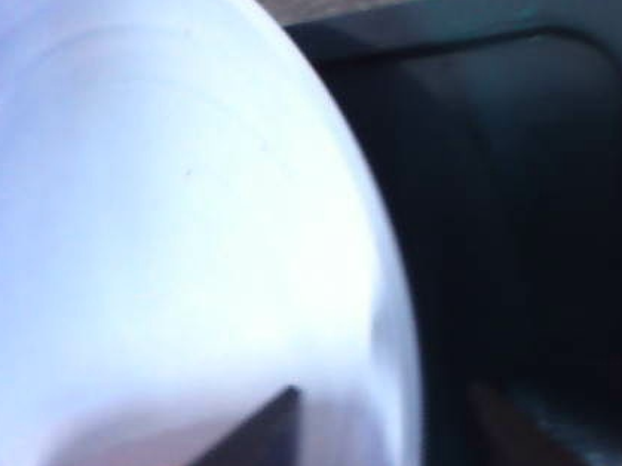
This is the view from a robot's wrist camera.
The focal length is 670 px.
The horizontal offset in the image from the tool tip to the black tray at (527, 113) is 1 inch right.
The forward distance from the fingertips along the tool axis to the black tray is 1 inch.
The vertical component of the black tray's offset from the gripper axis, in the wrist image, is 2 inches up.
